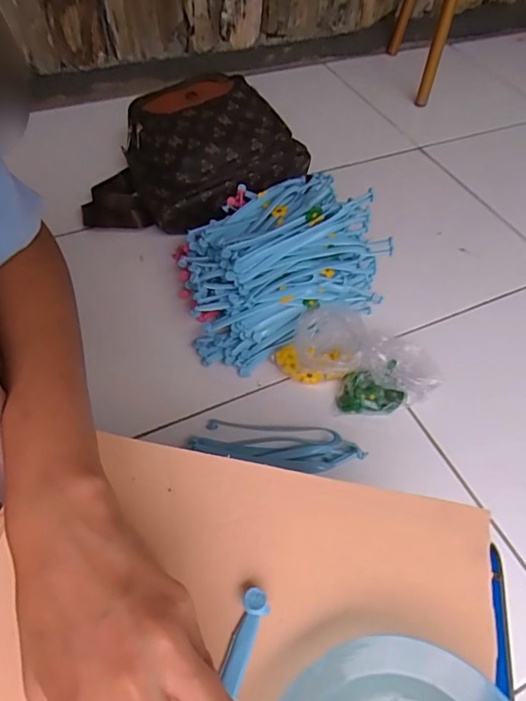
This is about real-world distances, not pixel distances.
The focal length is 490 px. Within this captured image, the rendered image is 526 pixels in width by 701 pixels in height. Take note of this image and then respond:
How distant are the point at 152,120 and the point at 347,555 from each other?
677 millimetres

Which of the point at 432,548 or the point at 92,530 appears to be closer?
the point at 92,530

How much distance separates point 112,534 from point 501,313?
76.0 centimetres

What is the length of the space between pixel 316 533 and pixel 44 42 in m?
0.993

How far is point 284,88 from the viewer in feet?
3.581

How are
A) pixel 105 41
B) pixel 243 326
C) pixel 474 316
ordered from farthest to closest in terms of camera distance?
1. pixel 105 41
2. pixel 474 316
3. pixel 243 326

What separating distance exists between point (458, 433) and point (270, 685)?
72.4 cm

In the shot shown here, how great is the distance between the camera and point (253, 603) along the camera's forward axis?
0.259 meters

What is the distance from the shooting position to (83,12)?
87.9 cm

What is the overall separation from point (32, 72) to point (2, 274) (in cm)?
85.0

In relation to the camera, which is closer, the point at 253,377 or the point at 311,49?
the point at 253,377

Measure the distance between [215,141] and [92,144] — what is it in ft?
1.361

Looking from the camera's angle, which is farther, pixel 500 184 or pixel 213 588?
pixel 500 184

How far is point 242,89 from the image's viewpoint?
755 millimetres

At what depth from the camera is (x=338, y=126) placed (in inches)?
44.86

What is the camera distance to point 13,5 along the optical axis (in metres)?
0.834

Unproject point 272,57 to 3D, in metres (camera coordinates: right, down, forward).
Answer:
(0.020, -0.657, 1.088)

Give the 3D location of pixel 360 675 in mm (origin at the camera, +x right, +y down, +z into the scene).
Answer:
(48, 159, 238)

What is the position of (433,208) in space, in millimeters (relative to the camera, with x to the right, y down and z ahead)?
(332, -277, 948)

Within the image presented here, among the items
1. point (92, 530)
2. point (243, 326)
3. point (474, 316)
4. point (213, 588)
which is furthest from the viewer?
point (474, 316)

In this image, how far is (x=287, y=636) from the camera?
261 millimetres

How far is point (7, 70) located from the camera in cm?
90.8

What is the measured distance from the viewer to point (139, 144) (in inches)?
29.64
